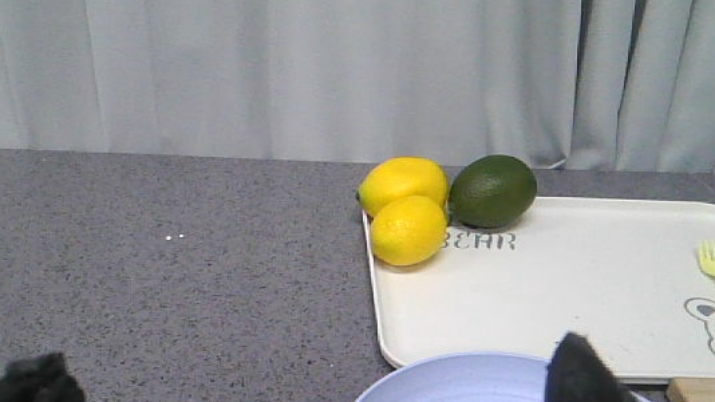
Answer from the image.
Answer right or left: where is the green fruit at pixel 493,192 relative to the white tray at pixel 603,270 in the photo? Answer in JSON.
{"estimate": "left"}
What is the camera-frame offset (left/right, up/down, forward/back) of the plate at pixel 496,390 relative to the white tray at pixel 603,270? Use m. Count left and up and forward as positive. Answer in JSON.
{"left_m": 0.134, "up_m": -0.076, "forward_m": -0.159}
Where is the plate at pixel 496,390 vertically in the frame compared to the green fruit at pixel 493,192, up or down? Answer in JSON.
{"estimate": "down"}
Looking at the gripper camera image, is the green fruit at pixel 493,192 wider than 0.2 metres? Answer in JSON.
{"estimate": false}
